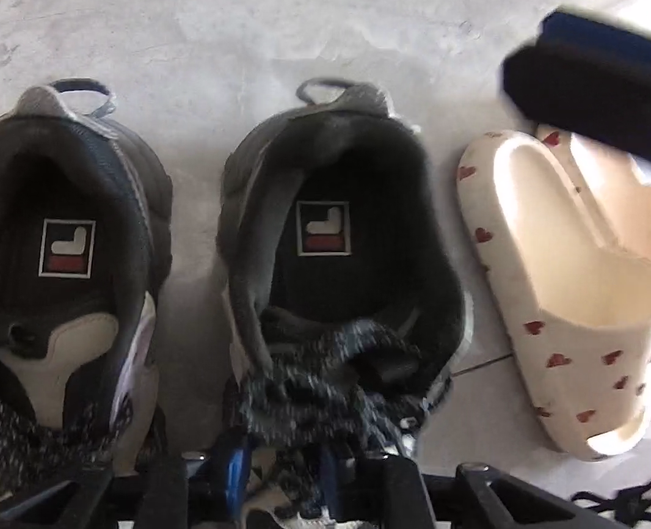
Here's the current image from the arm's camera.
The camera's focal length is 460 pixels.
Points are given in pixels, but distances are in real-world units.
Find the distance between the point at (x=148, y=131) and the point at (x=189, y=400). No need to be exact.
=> Roughly 0.13 m.
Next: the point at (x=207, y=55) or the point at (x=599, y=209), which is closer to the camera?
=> The point at (x=207, y=55).
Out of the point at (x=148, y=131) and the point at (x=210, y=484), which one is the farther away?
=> The point at (x=148, y=131).
